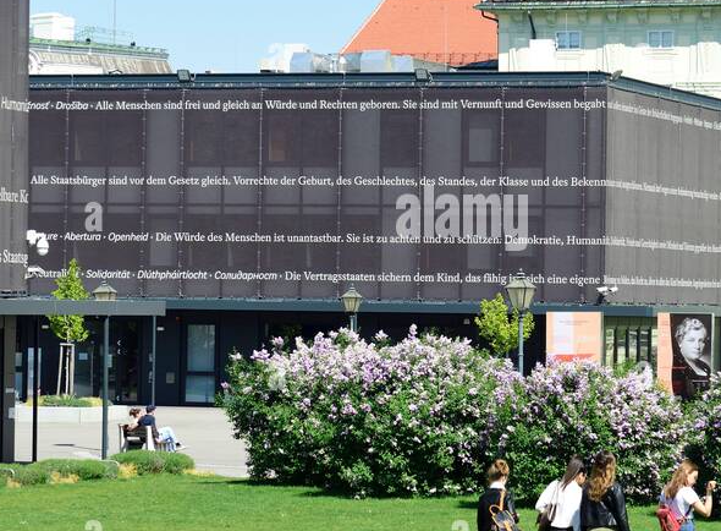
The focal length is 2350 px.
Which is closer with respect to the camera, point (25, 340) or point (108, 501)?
point (108, 501)

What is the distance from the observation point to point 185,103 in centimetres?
7791

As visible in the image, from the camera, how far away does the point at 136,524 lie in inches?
1404

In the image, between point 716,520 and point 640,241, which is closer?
point 716,520

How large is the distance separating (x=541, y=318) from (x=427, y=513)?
36.3m

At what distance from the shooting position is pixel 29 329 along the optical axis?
62.9m

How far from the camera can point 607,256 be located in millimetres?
73984

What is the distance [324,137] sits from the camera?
76577mm

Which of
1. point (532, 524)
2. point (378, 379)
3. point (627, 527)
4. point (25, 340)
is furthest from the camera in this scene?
point (25, 340)

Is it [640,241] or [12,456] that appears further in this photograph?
[640,241]

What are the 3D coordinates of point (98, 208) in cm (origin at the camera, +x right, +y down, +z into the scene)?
(-873, -189, 7883)

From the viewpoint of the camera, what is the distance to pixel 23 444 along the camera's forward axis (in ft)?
179

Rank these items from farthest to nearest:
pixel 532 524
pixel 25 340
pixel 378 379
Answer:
pixel 25 340
pixel 378 379
pixel 532 524

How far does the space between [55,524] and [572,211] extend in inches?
1608

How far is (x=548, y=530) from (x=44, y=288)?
186 ft

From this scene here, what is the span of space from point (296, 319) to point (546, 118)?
1095cm

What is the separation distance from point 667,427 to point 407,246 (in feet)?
124

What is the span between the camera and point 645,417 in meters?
38.4

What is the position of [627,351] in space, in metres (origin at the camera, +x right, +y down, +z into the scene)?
(8.79, 2.84, 77.12)

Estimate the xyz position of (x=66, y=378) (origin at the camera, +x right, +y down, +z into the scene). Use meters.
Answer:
(-9.75, 3.75, 78.54)

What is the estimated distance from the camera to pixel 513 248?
246ft

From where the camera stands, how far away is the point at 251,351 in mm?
79973

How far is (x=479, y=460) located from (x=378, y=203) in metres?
35.4
